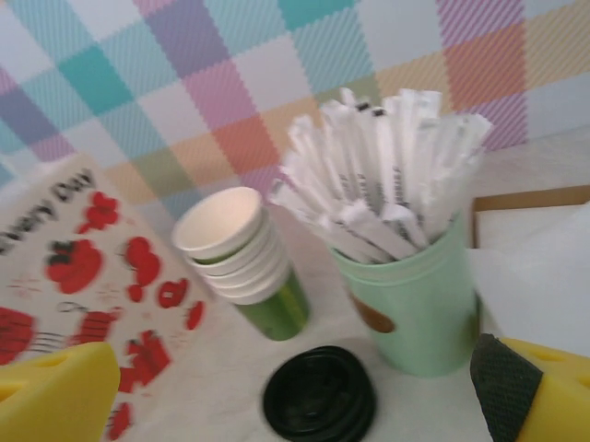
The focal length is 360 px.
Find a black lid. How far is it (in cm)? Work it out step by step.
Location: (318, 400)
Edges: (264, 394), (373, 394)
Apparent size = 373 - 264 = 109 px
Physical size ≈ 9.5 cm
Depth = focal length * physical size / apparent size = 360 * 9.5 / 109 = 31.4 cm
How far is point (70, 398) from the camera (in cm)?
7.2
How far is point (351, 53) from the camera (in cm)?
47.0
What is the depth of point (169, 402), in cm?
42.2
